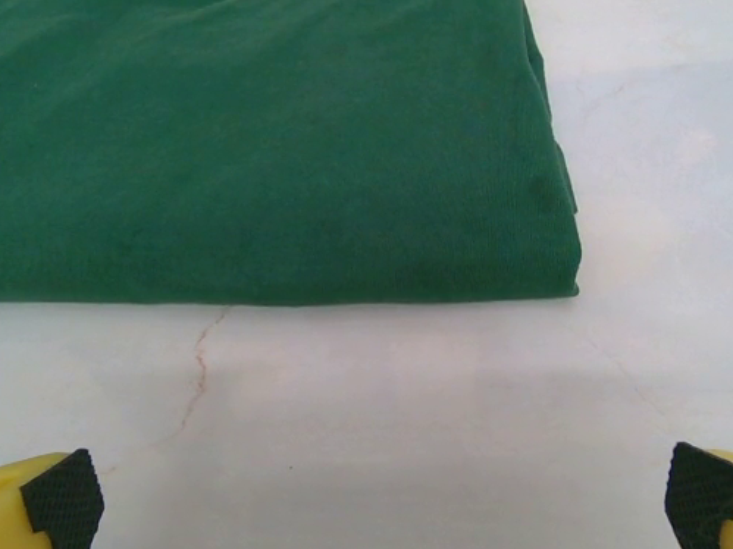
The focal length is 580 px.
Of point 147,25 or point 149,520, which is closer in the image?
point 149,520

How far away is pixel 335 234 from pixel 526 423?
0.08m

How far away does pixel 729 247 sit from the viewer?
19.0 cm

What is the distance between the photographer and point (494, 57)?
23.1 cm

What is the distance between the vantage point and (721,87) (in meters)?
0.24

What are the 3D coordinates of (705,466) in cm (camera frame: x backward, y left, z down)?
(-8.3, -4.9, 2.8)

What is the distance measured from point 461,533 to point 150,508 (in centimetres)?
8.5

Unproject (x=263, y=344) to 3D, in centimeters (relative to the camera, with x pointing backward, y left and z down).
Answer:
(-18.8, 3.3, 2.3)

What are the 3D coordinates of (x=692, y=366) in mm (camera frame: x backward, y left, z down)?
(-166, -94, 27)

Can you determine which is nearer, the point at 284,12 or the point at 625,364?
the point at 625,364

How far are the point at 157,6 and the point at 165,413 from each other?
23.3cm

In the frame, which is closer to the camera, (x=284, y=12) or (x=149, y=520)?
(x=149, y=520)

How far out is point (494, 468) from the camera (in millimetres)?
154

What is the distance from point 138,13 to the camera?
0.30 m

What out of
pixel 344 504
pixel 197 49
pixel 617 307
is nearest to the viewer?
pixel 344 504

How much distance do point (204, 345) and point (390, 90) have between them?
0.394ft

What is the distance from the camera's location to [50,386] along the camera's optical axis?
0.19 meters

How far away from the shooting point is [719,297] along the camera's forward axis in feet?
0.59

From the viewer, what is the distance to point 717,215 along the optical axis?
0.654 ft

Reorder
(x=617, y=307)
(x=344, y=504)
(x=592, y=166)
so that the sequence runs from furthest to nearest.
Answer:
1. (x=592, y=166)
2. (x=617, y=307)
3. (x=344, y=504)

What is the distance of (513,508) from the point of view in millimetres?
148

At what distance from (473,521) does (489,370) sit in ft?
0.14

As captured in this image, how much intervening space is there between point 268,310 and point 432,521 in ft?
0.28
